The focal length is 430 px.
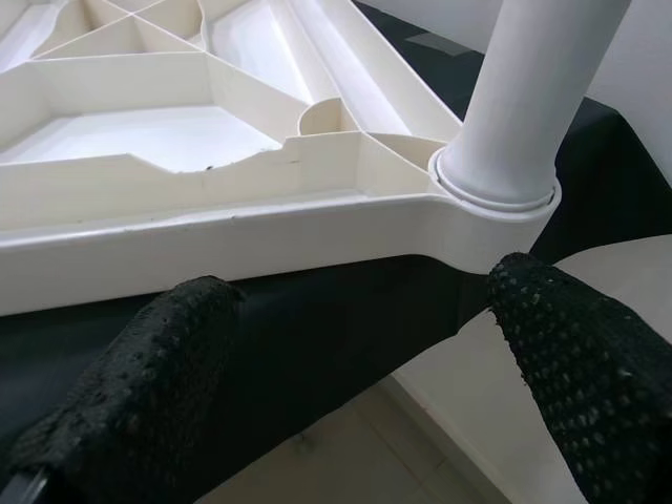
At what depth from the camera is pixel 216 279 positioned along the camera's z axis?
9.3cm

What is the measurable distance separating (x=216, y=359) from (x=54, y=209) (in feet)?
0.466

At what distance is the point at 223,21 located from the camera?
39.7cm

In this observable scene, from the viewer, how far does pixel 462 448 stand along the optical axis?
756 millimetres

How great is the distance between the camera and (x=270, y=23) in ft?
1.297

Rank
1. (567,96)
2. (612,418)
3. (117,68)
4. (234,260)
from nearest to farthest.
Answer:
(612,418) → (567,96) → (234,260) → (117,68)

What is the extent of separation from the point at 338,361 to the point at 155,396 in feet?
0.466

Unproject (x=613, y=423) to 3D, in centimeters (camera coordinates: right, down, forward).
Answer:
(4.0, 2.5, 6.2)

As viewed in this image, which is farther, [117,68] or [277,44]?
[277,44]

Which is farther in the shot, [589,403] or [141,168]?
[141,168]

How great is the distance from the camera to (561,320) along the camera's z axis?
7.4cm

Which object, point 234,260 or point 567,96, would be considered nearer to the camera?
point 567,96

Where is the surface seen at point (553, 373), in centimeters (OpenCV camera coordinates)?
(3.8, 2.1, 7.5)

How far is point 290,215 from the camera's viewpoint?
15.3cm

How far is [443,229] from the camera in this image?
0.544ft

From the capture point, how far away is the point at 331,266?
0.179 m

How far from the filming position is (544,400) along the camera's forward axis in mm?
79

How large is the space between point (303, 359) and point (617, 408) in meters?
0.136

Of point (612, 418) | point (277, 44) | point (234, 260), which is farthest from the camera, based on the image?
point (277, 44)

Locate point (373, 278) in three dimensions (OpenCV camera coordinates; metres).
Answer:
(0.016, 0.012, 0.186)

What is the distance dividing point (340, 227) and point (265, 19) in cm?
32.5

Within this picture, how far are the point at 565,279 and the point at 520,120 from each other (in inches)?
2.81

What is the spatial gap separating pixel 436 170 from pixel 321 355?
0.092 m
